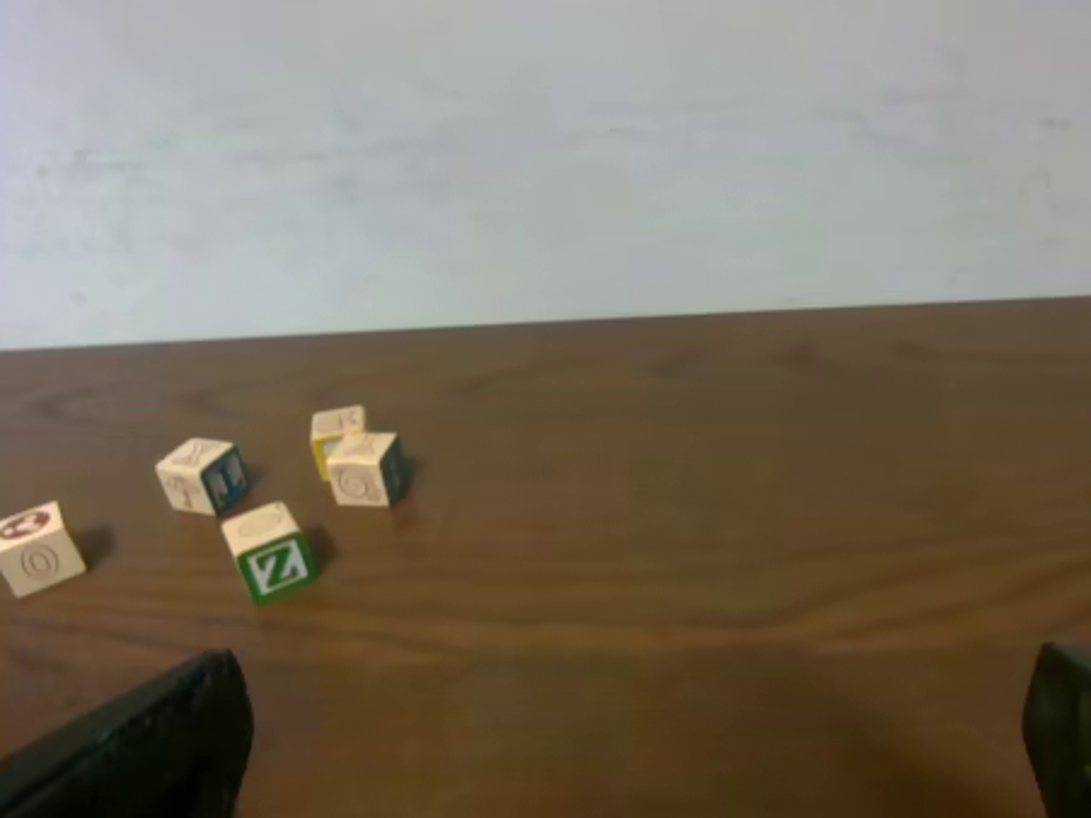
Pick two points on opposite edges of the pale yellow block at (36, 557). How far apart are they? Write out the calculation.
Physical span ~ 3.7 cm
Edges: (19, 513), (47, 585)
Span in the image = sqrt((47 - 19)**2 + (585 - 513)**2) = 77 px
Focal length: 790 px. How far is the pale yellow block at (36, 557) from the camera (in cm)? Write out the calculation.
Depth = focal length * physical span / span in the image = 790 * 3.7 / 77 = 38.0 cm
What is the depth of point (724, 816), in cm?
25.9
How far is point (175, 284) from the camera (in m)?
0.61
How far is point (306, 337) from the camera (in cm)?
63.1
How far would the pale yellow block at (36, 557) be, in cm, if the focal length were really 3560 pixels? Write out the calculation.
Depth = focal length * physical span / span in the image = 3560 * 3.7 / 77 = 171.1 cm
